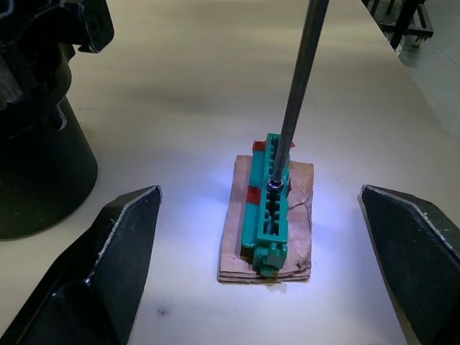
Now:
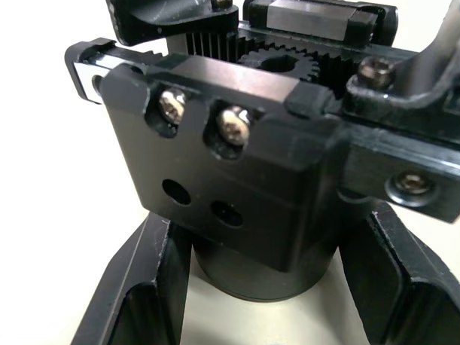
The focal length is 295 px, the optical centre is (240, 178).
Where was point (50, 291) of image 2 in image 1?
out of view
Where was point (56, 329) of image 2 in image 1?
out of view
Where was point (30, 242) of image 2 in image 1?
out of view
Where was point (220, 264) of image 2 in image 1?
on the gripper
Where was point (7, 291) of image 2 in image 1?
out of view
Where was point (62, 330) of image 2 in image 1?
out of view
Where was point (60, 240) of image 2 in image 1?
out of view
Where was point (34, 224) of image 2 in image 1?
out of view
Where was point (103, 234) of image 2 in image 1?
out of view
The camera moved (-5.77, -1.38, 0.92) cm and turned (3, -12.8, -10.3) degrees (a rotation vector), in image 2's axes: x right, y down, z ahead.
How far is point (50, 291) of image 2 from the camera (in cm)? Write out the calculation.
In image 1: out of view, so can't triangulate
Depth: about 8.9 cm
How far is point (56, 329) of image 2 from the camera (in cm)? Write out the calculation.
In image 1: out of view, so can't triangulate
Depth: about 8.3 cm
